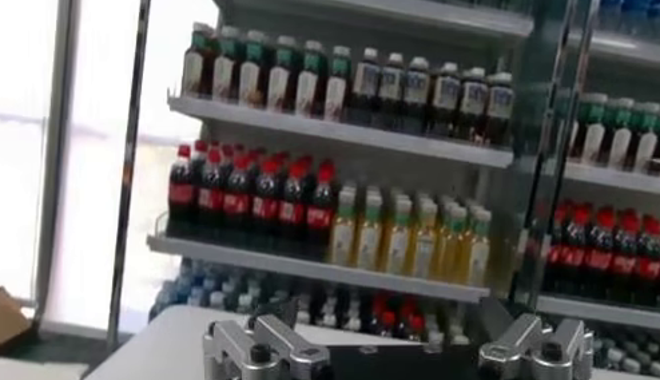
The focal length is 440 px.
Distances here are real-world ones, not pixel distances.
Straight-line distance, the spot at 94,163 to the spot at 169,35: 0.6 meters.
From the lens, the spot at 169,35 is about 1.6 meters away.
The spot at 34,250 appears at a camera distance of 1.8 meters.
